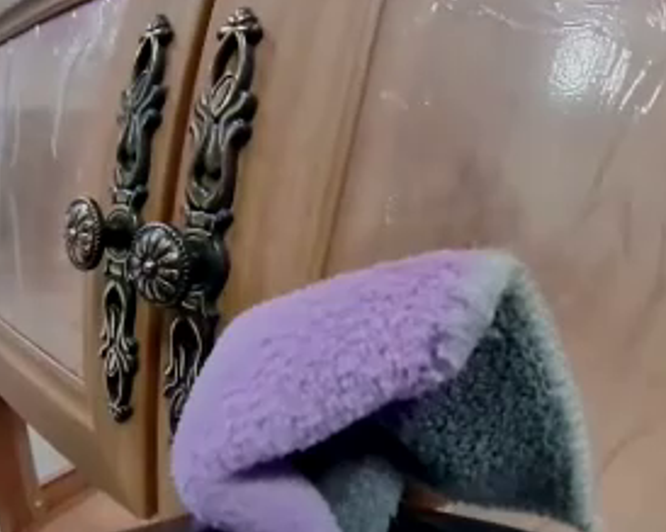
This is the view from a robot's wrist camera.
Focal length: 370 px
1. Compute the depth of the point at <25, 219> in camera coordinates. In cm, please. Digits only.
16.3
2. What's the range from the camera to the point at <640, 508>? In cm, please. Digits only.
6.7
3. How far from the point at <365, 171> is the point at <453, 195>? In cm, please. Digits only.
2.2
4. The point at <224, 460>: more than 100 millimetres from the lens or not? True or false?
False.
